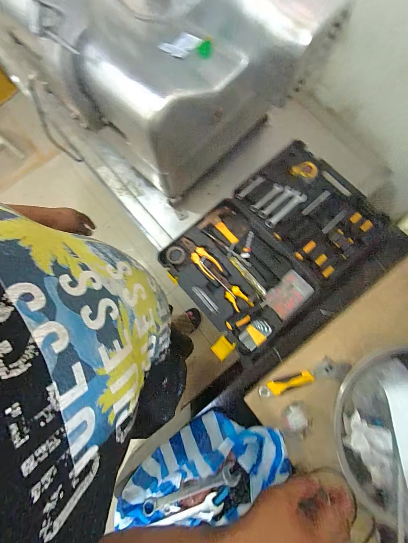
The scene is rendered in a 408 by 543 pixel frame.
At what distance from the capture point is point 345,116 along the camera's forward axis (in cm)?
73.1

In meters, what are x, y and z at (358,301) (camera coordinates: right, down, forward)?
(0.358, 0.071, 0.562)

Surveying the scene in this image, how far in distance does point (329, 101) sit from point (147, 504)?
1129 millimetres

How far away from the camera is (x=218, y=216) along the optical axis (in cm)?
67.6

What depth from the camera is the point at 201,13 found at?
475mm

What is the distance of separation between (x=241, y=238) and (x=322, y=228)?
0.218m

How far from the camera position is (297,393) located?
20.33 inches

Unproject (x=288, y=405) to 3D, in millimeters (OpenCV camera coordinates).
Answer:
(179, 285, 514)

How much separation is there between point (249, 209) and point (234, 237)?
93 millimetres

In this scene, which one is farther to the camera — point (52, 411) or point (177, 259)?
point (177, 259)

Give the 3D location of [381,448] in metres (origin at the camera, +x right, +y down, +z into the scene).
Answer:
(0.328, 0.328, 0.448)

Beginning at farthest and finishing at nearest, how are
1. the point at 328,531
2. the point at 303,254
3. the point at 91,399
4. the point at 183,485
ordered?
the point at 303,254 → the point at 183,485 → the point at 328,531 → the point at 91,399

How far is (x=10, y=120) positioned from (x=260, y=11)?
1.967 metres

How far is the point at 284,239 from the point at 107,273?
49.3 centimetres

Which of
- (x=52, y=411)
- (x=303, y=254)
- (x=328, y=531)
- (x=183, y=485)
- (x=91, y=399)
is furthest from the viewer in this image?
(x=303, y=254)

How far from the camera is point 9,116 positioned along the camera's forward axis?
1666 millimetres

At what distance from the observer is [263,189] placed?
0.690 m

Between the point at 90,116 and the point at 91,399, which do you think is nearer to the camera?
the point at 91,399

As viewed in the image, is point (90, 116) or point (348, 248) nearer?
point (90, 116)

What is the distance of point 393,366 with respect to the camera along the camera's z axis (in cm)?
48.5

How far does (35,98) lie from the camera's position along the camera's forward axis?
2.439ft

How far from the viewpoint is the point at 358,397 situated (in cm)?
49.8

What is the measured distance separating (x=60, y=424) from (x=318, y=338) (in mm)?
520
